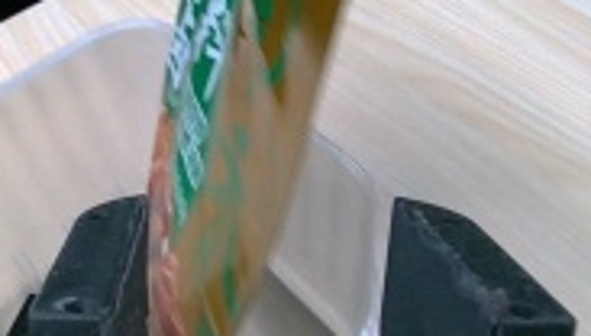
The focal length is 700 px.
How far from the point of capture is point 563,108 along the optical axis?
343 millimetres

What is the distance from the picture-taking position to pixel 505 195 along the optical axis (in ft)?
1.028

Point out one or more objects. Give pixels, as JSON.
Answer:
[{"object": "green flat packet", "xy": [243, 121]}]

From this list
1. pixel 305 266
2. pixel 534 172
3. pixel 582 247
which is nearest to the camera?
pixel 305 266

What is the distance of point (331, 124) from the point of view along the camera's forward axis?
349mm

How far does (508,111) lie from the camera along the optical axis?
1.130ft

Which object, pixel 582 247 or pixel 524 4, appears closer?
pixel 582 247

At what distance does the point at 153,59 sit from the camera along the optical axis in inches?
10.51

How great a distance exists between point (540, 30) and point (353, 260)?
202 millimetres

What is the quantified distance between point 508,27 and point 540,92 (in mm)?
48

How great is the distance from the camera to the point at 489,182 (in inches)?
12.53

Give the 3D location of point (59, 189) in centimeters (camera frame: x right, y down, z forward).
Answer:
(-9.9, 0.9, 28.4)

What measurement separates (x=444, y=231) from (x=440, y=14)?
0.319 metres

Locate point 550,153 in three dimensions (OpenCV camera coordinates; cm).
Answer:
(11.0, -0.6, 32.6)

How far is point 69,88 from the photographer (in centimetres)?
26.3

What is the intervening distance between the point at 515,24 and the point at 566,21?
0.97 inches

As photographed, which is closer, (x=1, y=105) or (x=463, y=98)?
(x=1, y=105)

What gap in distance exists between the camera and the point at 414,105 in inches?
13.85
